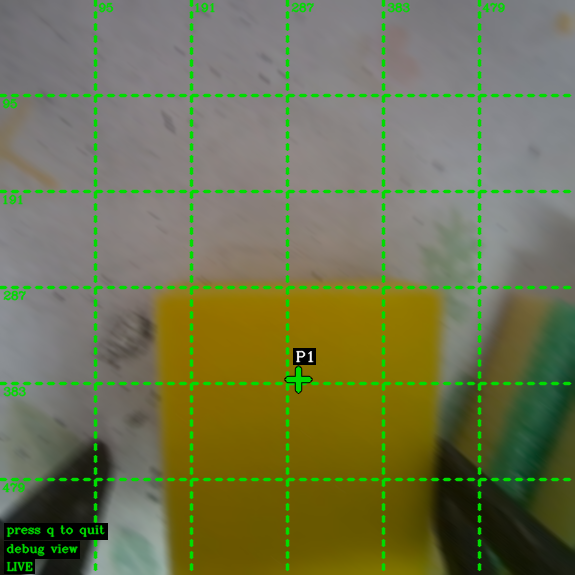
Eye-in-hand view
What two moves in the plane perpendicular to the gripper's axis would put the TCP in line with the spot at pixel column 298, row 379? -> 0.008 metres to the right, then 0.032 metres up
